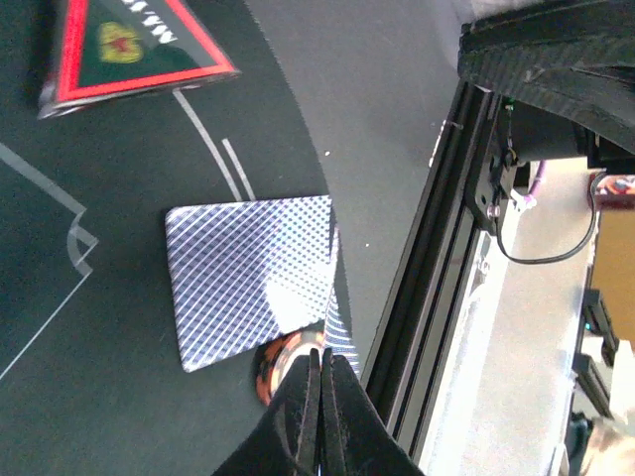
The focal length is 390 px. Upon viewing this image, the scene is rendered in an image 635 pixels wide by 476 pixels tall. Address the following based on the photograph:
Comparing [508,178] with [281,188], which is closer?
[281,188]

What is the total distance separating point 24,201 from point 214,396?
0.324 ft

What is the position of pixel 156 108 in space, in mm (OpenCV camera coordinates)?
(-58, -47, 138)

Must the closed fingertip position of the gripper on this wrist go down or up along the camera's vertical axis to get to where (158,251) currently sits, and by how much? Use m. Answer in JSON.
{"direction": "up", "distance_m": 0.029}

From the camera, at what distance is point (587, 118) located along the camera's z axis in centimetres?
9.5

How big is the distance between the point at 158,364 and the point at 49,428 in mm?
36

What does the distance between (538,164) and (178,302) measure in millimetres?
433

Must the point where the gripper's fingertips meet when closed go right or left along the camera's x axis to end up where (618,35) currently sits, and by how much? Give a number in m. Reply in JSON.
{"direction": "right", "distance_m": 0.053}

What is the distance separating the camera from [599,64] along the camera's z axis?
0.249 feet

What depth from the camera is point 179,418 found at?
14.9 centimetres

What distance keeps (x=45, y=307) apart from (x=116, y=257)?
0.025m

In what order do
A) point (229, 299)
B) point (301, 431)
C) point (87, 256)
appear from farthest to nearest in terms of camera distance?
point (229, 299)
point (87, 256)
point (301, 431)

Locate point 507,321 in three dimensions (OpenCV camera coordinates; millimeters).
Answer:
(196, 84, 402)

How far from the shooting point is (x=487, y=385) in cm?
37.2

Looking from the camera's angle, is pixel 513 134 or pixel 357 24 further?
pixel 513 134

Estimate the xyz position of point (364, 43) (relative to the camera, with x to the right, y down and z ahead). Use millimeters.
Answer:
(26, -112, 220)

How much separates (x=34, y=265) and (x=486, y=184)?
0.315 m

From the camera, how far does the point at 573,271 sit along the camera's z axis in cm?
60.9

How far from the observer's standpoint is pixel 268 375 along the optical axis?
0.559 feet

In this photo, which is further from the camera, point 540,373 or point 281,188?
point 540,373

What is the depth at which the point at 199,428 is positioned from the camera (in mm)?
155

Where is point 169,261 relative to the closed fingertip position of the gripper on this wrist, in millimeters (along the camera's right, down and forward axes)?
(-56, -25, 47)

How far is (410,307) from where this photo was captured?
28.0 centimetres

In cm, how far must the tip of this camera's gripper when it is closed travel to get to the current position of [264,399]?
9.0

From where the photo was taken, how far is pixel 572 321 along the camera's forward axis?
0.626 metres

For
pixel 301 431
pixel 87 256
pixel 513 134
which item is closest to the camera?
pixel 301 431

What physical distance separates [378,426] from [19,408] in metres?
0.112
